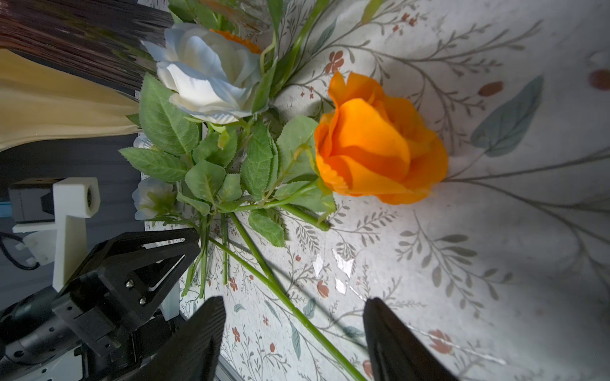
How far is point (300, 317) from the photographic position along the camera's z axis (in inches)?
7.59

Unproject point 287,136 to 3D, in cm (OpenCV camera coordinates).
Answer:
(-0.6, -3.5, 16.0)

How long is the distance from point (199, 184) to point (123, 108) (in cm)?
29.1

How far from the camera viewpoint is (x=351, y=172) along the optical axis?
0.096 m

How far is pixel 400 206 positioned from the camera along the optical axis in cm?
13.0

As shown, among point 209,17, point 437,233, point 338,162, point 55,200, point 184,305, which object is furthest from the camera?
point 184,305

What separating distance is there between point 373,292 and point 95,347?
0.761 ft

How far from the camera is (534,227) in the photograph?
0.305 ft

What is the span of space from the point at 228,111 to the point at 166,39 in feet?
0.191

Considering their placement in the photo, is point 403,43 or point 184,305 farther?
point 184,305

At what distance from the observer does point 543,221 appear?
0.298 feet

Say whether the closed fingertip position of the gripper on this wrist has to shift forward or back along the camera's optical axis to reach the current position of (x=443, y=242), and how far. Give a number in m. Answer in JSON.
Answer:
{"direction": "forward", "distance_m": 0.021}

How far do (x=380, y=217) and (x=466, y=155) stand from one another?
0.056 metres

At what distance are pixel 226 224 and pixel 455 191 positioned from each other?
251 mm

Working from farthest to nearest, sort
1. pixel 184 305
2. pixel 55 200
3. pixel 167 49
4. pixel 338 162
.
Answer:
pixel 184 305 > pixel 55 200 > pixel 167 49 > pixel 338 162

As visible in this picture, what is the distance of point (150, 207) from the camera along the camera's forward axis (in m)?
0.392

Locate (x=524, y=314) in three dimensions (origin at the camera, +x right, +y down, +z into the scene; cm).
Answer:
(10.3, 5.4, 9.6)

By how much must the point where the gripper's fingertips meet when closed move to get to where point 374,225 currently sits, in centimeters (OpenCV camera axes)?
(5.2, -2.6, 4.8)

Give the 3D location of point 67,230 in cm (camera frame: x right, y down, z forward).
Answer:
(-19.0, 3.4, 17.8)

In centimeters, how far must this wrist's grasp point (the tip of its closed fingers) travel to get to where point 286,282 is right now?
12.0

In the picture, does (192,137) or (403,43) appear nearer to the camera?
(403,43)

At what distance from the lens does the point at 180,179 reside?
20.8 cm

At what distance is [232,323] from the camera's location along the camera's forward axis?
11.45 inches

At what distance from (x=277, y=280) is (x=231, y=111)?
157 mm

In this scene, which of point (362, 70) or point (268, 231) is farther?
point (268, 231)

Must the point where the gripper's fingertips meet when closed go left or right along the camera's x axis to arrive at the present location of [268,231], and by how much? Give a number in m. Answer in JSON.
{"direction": "left", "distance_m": 0.028}

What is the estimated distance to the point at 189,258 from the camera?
22.8 cm
